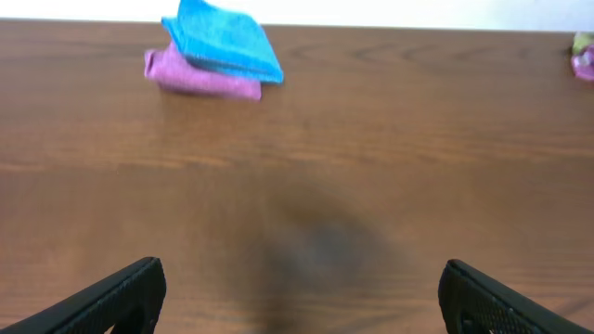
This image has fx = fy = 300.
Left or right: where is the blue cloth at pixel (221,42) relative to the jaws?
left
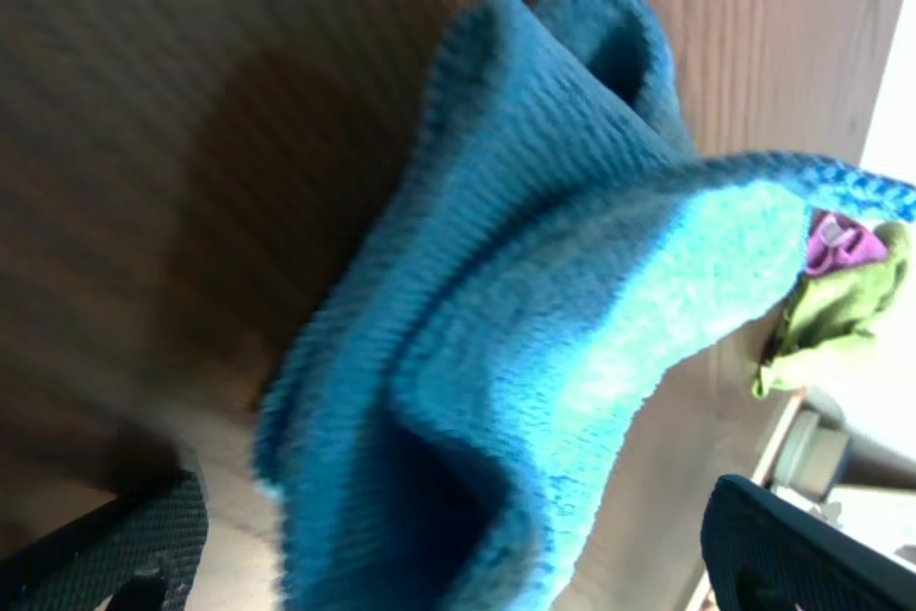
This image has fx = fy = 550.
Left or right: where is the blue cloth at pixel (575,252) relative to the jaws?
right
